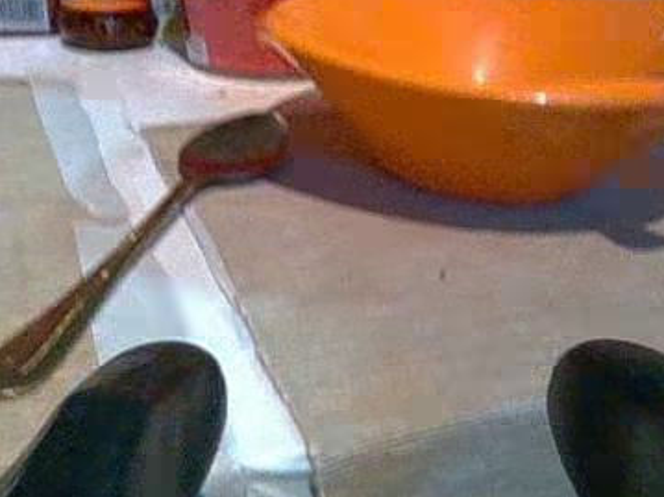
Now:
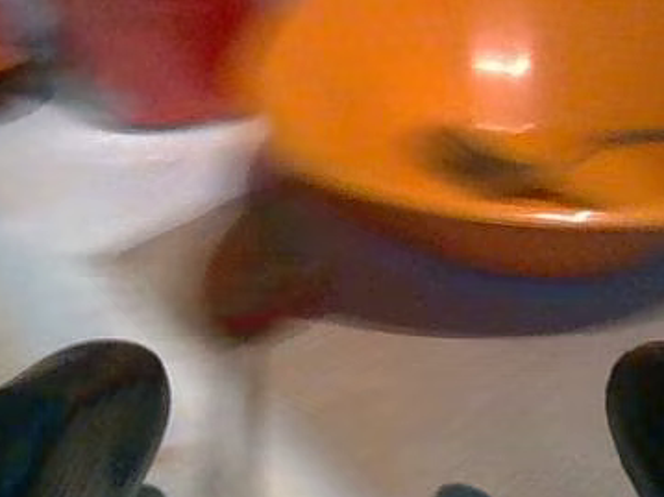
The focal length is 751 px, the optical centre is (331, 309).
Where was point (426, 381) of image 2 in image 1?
[327, 227]
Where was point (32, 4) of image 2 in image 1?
out of view
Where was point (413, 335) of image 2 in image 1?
[335, 204]
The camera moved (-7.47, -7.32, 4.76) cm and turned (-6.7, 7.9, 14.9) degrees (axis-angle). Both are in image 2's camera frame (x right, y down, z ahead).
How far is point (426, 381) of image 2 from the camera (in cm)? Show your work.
In image 1: (327, 227)
Lens distortion: small
Without the rotation = (327, 227) rotated by (6.7, -7.9, -14.9) degrees = (189, 153)
Shift in x = 189 - 426 = -237 px
Pixels from centre = 189 - 331 = -142 px
Depth = (focal length * move right - pixels from centre * move ahead) / shift = (751 * (-7.47) - (-142) * 4.76) / (-237) = (-5609.97 - (-675.92)) / (-237) = -4934.05 / (-237) = 20.8 cm
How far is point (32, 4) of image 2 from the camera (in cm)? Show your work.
In image 1: out of view, so can't triangulate
Depth by eye: about 31.6 cm
